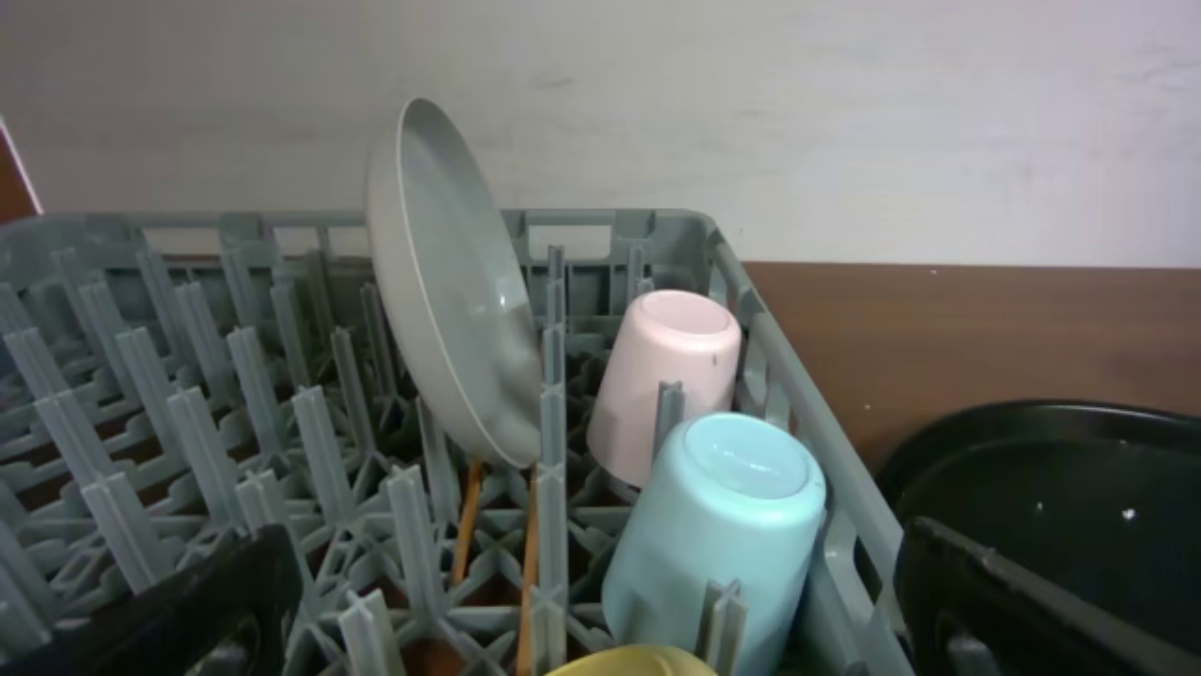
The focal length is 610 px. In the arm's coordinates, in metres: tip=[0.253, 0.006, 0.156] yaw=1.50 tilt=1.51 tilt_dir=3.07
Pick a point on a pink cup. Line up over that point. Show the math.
Pink cup: pixel (678, 344)
Spot straight below the gripper: below the picture
Offset right in the picture ≈ 0.037 m
Offset up in the picture ≈ 0.176 m
Picture right, in the arm's axes = (cos(yaw), sin(yaw)) = (cos(1.50), sin(1.50)) = (0.071, 0.997)
Picture up, in the arm's axes = (-sin(yaw), cos(yaw)) = (-0.997, 0.071)
Move = offset right · picture right + offset up · picture up = 0.037 · (0.071, 0.997) + 0.176 · (-0.997, 0.071) = (-0.173, 0.049) m
Goal = tip + move = (0.253, 0.006) + (-0.173, 0.049) = (0.080, 0.055) m
Length of the move = √((-0.173)² + 0.049²) = 0.180 m
Lined up before moving (within 0.02 m)? 0.180 ≥ 0.02, so no
